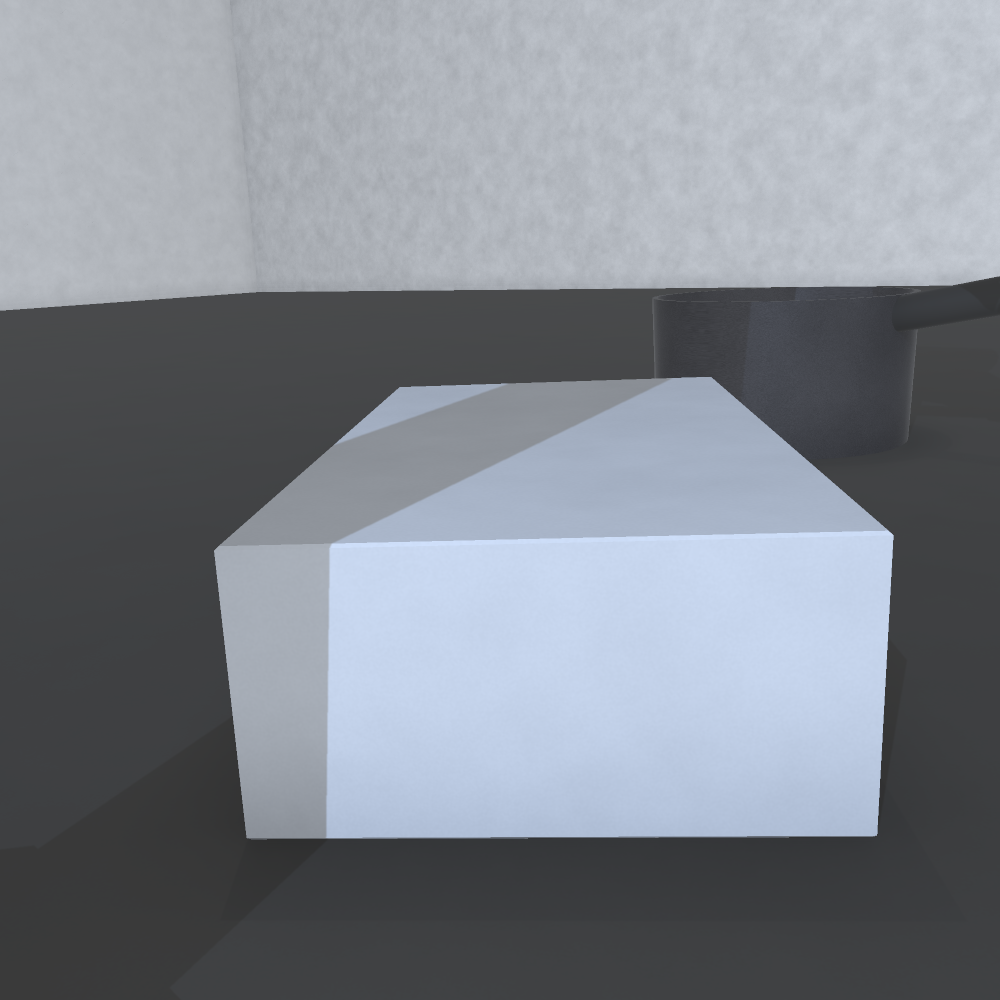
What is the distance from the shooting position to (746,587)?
214 millimetres

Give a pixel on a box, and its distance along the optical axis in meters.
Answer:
[558,625], 0.219 meters

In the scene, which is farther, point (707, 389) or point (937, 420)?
point (937, 420)

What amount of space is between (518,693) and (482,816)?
0.104 ft

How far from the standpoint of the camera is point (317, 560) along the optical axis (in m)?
0.218

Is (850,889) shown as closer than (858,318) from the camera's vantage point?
Yes

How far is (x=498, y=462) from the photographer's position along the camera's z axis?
294 mm

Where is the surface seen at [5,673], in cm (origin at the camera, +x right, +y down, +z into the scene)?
(-16.6, 5.8, 34.0)

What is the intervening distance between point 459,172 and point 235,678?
3325 millimetres

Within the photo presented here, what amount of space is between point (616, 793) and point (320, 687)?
7.0 cm

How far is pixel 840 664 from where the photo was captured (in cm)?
21.7

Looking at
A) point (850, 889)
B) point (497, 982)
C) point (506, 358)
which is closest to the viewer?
point (497, 982)

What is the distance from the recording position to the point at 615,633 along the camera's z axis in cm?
21.9

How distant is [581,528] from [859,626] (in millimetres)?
62

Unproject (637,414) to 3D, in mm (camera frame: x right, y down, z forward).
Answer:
(50, -31, 366)

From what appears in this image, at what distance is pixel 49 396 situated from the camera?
1.068 meters

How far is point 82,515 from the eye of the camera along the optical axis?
1.811ft

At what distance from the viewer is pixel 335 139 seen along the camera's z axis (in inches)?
145.08
